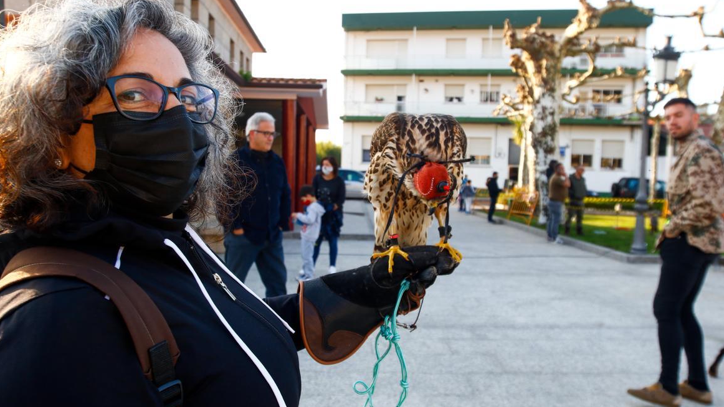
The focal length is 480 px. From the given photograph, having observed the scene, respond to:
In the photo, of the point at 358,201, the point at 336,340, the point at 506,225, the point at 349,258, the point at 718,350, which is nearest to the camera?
the point at 336,340

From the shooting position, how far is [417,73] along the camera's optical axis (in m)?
9.50

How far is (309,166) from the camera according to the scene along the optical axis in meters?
16.8

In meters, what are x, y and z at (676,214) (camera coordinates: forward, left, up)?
(3.45, -2.23, -0.08)

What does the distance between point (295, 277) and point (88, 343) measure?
21.0 feet

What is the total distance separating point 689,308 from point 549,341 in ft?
4.80

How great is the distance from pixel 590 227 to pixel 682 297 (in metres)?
12.9

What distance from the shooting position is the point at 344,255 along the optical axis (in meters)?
9.11

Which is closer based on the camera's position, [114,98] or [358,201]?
[114,98]

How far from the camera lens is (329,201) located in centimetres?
655

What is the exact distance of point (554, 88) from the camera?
14124 millimetres

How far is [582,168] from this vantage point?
12.1 meters

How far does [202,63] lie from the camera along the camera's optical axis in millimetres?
1440

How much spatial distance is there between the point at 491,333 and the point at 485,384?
1.19 metres

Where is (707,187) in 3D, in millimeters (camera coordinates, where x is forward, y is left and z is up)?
(3353, -2383, 109)

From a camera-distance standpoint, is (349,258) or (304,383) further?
(349,258)

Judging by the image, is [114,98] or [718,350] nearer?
[114,98]

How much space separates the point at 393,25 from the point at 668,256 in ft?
39.6

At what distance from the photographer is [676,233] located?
3300 millimetres

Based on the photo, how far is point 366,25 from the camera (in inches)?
608

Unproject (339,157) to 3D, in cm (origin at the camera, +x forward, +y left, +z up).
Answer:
(4278, 201, 404)

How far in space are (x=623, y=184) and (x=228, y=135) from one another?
2874 centimetres

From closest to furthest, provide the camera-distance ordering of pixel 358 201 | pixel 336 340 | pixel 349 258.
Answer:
pixel 336 340 < pixel 349 258 < pixel 358 201
